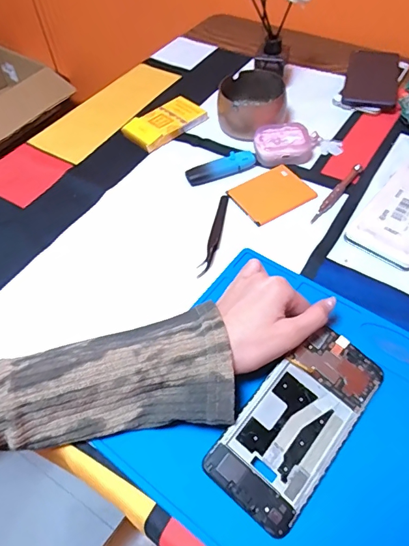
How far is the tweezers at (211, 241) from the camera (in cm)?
43.9
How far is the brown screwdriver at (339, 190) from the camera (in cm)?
46.9
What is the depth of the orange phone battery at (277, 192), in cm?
47.7
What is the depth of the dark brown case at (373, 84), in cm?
59.5
